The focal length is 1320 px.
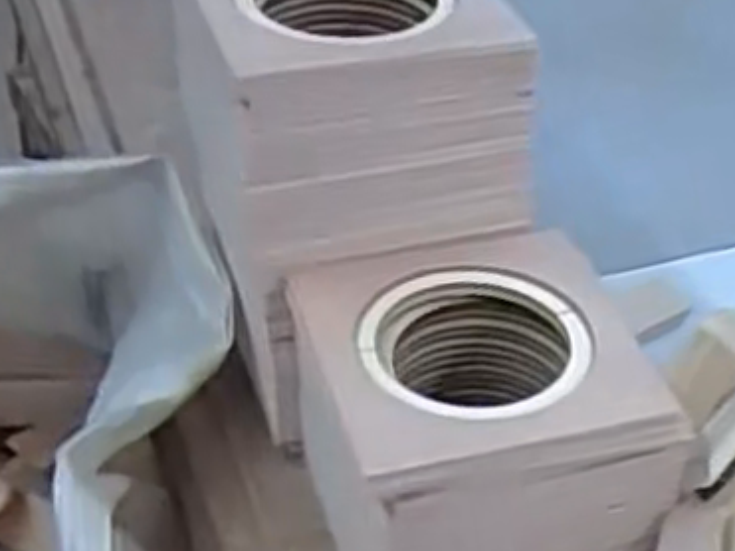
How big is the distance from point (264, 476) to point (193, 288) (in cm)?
9.6

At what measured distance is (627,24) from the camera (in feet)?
3.569

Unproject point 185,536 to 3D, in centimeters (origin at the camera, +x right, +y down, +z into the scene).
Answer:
(-8.7, 12.5, 63.7)

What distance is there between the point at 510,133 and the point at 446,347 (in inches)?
3.80

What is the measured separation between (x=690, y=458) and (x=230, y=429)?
240 mm

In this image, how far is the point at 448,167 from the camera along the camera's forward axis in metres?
0.555

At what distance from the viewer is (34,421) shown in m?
0.836

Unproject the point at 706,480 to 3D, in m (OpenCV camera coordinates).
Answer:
(0.135, 0.082, 0.513)

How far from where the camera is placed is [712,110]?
95.8 centimetres

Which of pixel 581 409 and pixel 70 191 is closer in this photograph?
pixel 581 409

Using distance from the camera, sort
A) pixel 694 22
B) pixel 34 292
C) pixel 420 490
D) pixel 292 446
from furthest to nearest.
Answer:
1. pixel 694 22
2. pixel 34 292
3. pixel 292 446
4. pixel 420 490

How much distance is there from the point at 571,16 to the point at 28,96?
44.3 cm

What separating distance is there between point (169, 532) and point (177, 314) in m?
0.107

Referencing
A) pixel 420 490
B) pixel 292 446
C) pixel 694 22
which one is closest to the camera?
pixel 420 490

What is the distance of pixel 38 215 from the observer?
0.679 m

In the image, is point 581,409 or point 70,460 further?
point 70,460

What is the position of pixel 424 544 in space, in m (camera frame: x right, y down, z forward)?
(0.022, 0.100, 0.489)

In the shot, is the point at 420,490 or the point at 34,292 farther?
the point at 34,292

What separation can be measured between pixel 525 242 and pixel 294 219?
104mm

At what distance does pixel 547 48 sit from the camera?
3.429 feet

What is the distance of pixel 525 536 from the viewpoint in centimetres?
50.3

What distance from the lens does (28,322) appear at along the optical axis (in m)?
0.814

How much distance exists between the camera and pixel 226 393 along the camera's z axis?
67.4 cm
